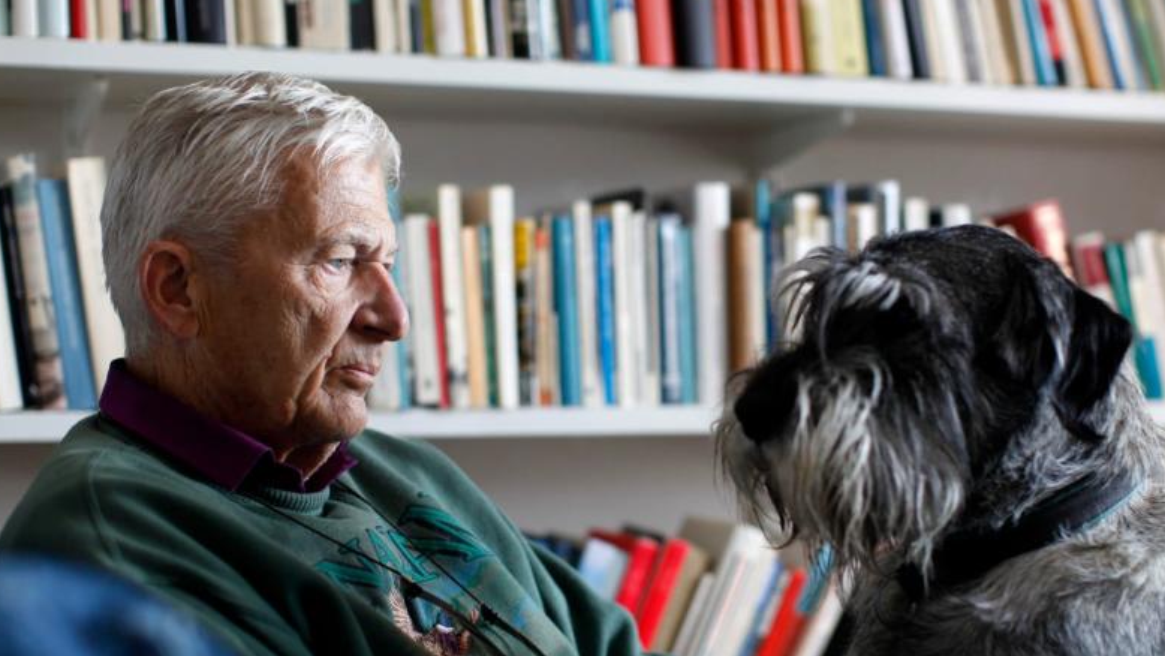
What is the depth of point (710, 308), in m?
2.287
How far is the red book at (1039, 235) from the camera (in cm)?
245.9
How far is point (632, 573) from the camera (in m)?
2.264
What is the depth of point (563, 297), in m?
2.215
